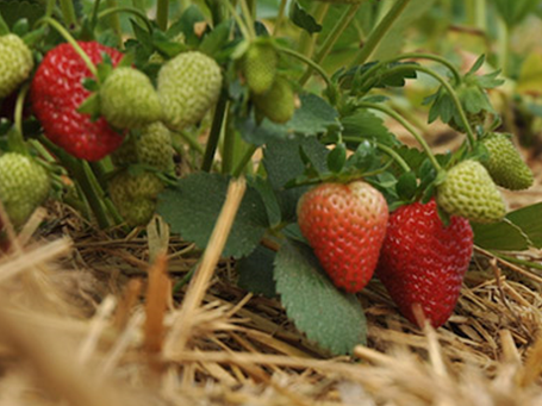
Question: How far is the unripe green strawberry located at (188, 88) from where the picture was taken? (in cm)
Answer: 46.5 cm

Question: How far is point (324, 193) from where the picture was taken? (in cm)
Answer: 49.4 cm

Question: How far is the ripe red strawberry located at (424, 262) from where the picture was taken? (in cm)
Answer: 51.3 cm

Question: How far is the strawberry stem located at (455, 101) from where the picture was taken? (in cm)
Answer: 51.3 cm

Question: How far is point (271, 124) from where the picture was taken? (in cm)
Answer: 47.6 cm

